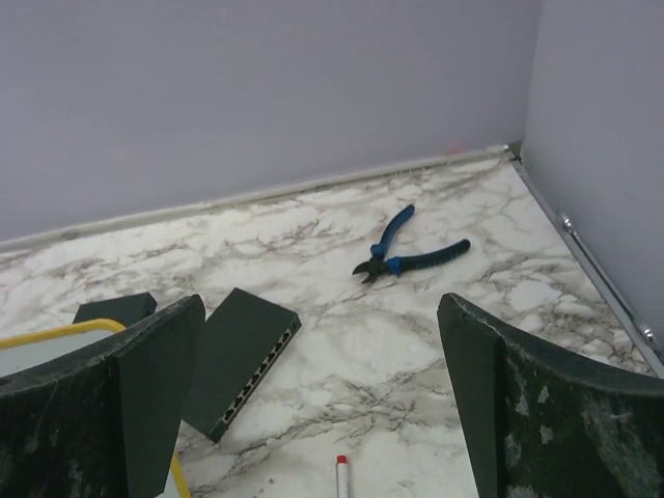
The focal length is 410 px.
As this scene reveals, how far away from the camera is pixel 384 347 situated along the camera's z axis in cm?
45.1

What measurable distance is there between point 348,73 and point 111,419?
584 millimetres

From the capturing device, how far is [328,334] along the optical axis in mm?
476

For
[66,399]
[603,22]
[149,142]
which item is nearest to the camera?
[66,399]

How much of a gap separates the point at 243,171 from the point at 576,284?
0.52m

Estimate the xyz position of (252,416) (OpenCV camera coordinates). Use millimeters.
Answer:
(-86, 171, 421)

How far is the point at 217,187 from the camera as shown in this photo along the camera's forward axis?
2.315 feet

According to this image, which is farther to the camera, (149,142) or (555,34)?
(149,142)

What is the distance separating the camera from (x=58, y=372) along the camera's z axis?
0.254 feet

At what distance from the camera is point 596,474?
0.07m

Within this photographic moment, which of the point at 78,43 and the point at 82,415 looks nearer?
the point at 82,415

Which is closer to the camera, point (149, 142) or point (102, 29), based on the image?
point (102, 29)

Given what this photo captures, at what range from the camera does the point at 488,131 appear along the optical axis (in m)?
0.67

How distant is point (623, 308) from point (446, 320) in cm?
40.0

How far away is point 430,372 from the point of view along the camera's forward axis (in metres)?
0.42

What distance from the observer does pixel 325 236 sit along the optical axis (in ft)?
1.96

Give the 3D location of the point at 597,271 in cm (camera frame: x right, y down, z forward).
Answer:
(30.9, 2.3, 47.5)

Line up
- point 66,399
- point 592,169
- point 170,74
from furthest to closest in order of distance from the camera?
point 170,74 > point 592,169 > point 66,399

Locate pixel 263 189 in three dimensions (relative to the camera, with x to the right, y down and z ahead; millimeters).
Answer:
(-125, -109, 706)

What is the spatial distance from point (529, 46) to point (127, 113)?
0.60m

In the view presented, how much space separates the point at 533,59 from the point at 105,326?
637 millimetres

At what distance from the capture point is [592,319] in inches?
16.91

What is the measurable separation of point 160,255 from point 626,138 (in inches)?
24.63
